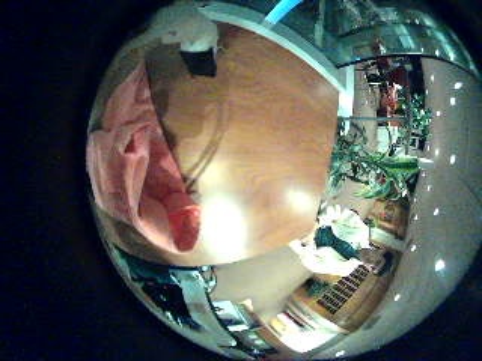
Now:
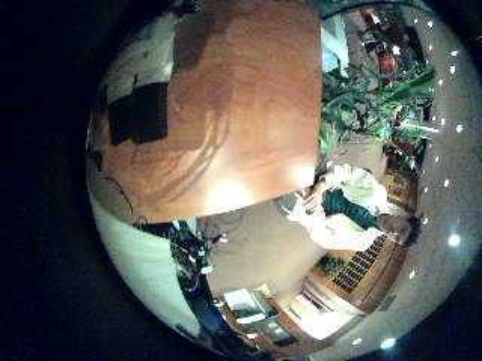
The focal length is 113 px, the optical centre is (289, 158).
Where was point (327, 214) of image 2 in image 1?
[317, 246]
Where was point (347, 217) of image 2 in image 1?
[333, 249]
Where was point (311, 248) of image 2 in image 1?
[298, 270]
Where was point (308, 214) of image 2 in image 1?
[302, 246]
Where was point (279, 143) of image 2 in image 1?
[296, 217]
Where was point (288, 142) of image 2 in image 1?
[301, 214]
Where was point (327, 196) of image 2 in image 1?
[319, 232]
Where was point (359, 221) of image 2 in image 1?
[343, 253]
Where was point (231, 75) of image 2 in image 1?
[275, 186]
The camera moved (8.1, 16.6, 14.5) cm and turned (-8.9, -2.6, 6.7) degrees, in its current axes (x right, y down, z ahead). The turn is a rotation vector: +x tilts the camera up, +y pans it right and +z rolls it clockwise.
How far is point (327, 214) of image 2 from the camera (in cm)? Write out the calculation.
Same point in image 1: (317, 246)
Lens distortion: too large to triangulate
Depth by eye ~ 63.0 cm
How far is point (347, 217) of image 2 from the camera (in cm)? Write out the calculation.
Same point in image 1: (333, 249)
Lens distortion: too large to triangulate
Depth by eye ~ 57.6 cm
